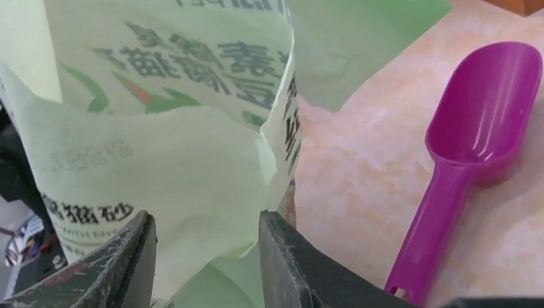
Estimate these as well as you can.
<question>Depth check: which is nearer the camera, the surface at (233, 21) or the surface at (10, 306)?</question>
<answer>I'd say the surface at (10, 306).</answer>
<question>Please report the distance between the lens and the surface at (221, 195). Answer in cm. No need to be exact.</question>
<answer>The depth is 16 centimetres.</answer>
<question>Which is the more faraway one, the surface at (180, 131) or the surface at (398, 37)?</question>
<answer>the surface at (398, 37)</answer>
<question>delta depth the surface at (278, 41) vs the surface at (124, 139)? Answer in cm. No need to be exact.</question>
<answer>The surface at (278, 41) sits 3 centimetres further back.</answer>
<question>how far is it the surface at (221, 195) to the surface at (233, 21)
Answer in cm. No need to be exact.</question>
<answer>Somewhere around 6 centimetres.</answer>
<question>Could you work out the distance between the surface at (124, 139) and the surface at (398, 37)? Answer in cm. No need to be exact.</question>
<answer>That's roughly 13 centimetres.</answer>
